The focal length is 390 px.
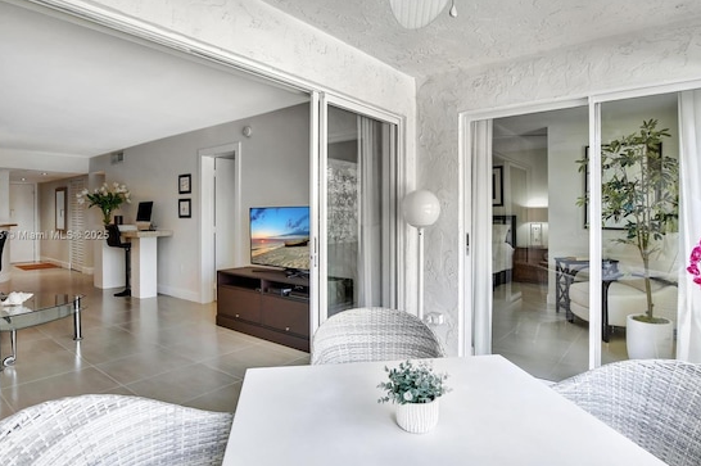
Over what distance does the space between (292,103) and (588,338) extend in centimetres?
363

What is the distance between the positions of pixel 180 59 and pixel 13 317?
2.55 meters

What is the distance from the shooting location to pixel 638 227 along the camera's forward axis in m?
2.72

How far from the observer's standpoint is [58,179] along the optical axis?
9677mm

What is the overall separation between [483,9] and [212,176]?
4.52 metres

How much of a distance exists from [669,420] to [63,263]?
38.5 ft

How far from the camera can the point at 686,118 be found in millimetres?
2577

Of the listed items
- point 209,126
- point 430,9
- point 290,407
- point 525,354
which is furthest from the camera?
point 209,126

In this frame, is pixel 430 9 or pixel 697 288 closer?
pixel 430 9

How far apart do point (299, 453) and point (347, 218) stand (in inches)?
91.4

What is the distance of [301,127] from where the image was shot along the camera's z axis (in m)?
4.50

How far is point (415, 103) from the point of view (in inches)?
143

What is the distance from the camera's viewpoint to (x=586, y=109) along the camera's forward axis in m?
2.88

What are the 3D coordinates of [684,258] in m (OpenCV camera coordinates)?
(2.23, 0.17, 2.59)

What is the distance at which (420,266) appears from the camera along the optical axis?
3.61 meters

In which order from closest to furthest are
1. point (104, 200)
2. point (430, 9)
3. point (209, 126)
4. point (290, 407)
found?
point (290, 407), point (430, 9), point (209, 126), point (104, 200)

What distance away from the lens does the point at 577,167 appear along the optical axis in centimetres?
293

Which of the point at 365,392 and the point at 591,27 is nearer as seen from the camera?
the point at 365,392

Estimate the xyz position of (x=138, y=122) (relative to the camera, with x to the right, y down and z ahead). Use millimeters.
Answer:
(-2834, -1473, 5297)

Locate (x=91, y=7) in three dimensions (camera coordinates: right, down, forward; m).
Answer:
(-1.08, -0.94, 1.66)

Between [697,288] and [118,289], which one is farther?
[118,289]

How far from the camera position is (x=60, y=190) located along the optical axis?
992 centimetres

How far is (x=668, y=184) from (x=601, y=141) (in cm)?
51
